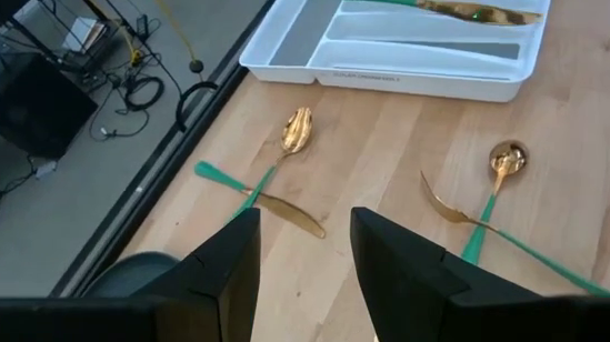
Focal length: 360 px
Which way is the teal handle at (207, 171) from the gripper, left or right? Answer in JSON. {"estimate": "left"}
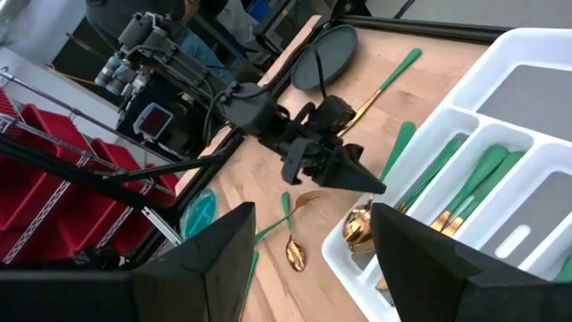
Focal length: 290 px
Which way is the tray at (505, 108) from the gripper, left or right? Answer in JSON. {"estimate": "right"}
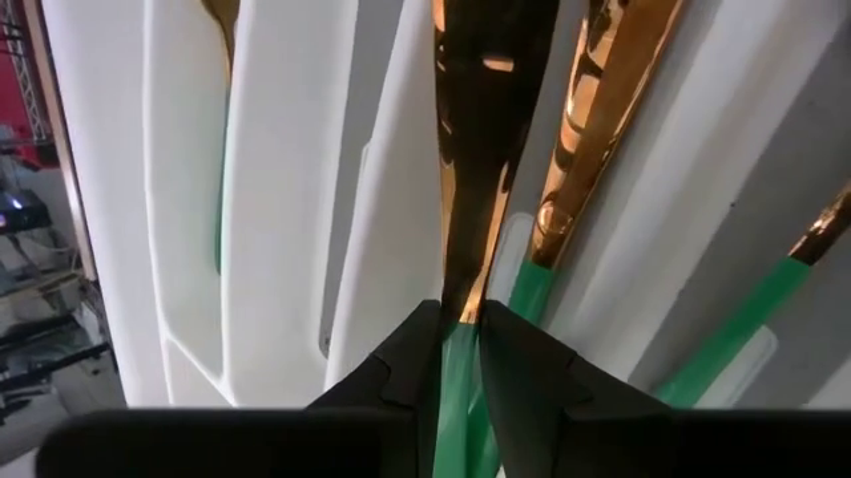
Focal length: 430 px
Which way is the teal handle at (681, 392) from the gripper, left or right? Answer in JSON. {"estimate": "right"}
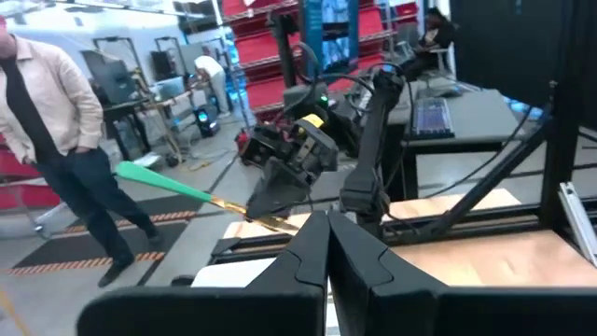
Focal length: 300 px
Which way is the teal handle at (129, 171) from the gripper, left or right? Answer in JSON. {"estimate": "left"}
